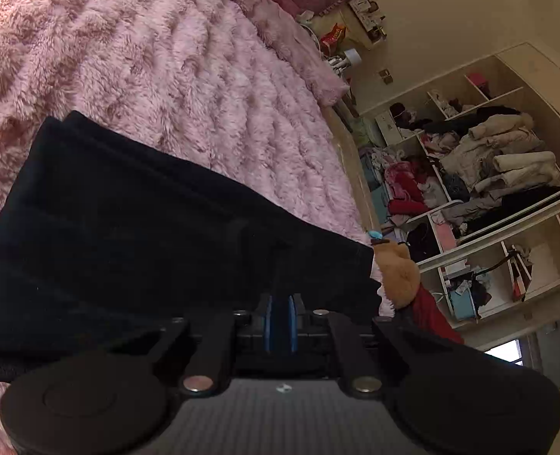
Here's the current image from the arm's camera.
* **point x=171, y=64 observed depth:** 0.294 meters
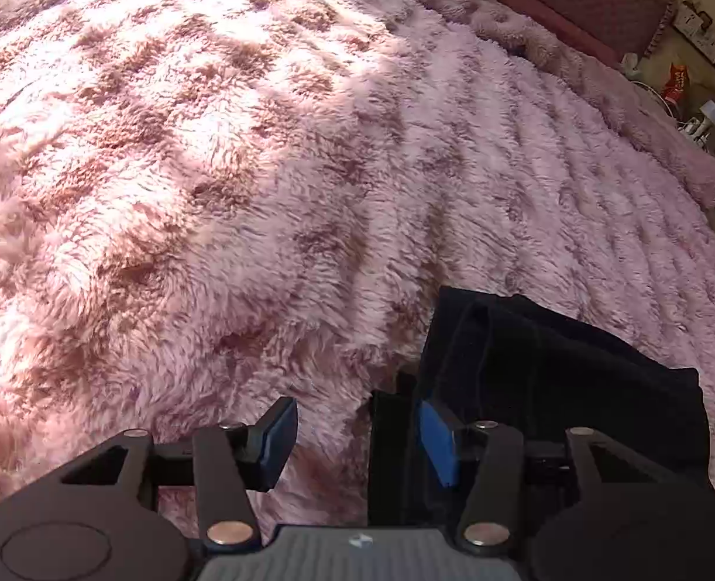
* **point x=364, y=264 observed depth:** 0.243 meters
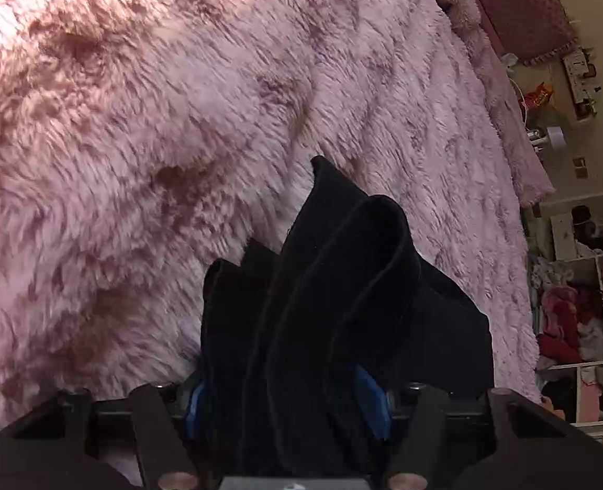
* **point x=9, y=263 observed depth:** 0.081 meters
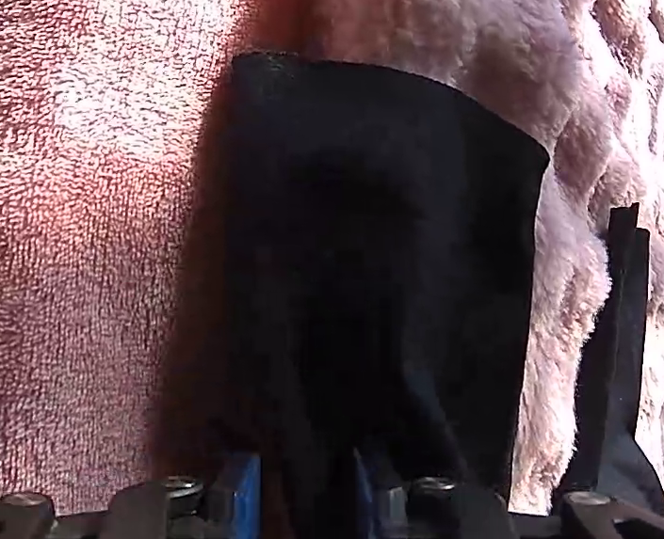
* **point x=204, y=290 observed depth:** 0.160 meters
